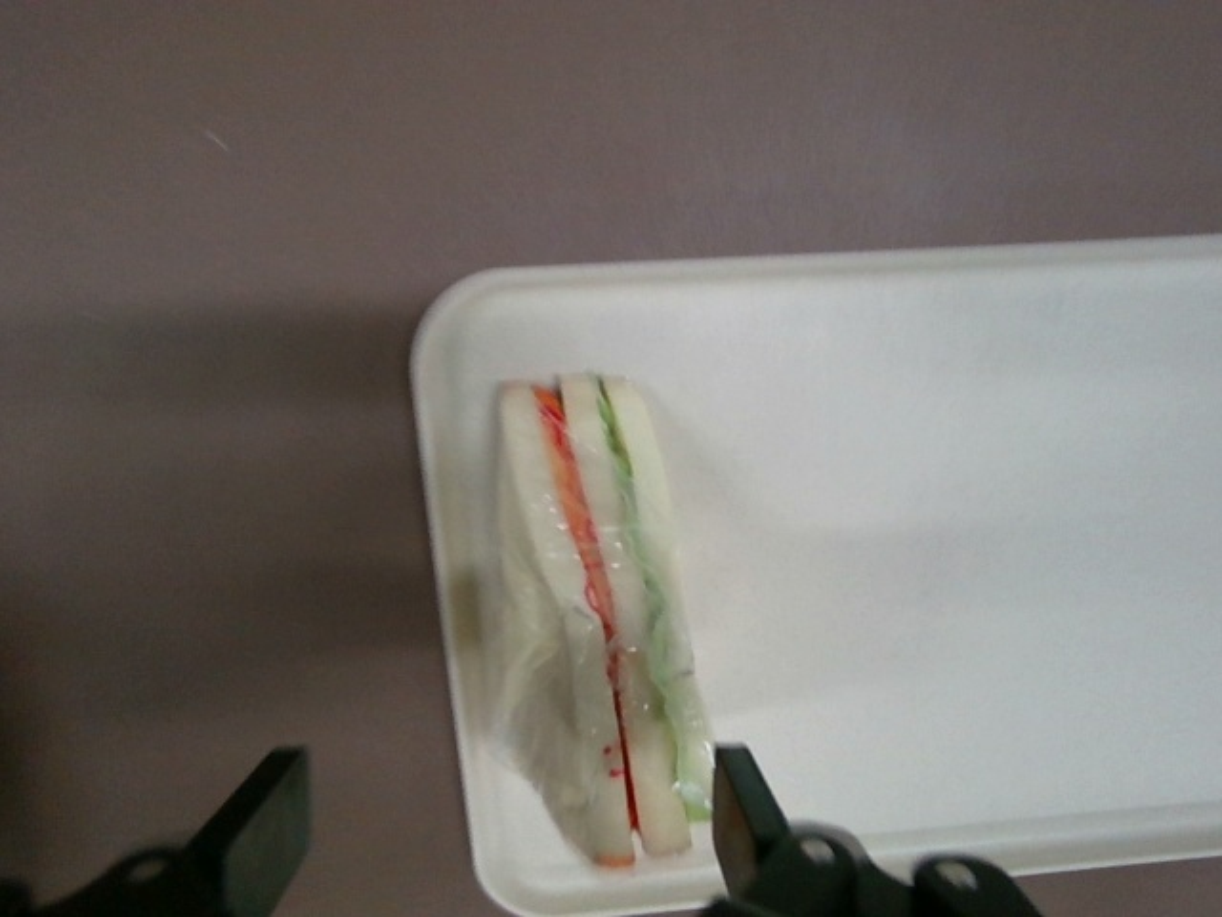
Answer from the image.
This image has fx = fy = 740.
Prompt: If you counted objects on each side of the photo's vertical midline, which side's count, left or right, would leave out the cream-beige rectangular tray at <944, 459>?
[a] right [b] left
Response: [b]

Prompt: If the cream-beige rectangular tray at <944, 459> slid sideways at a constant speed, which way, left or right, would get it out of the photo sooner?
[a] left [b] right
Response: [b]

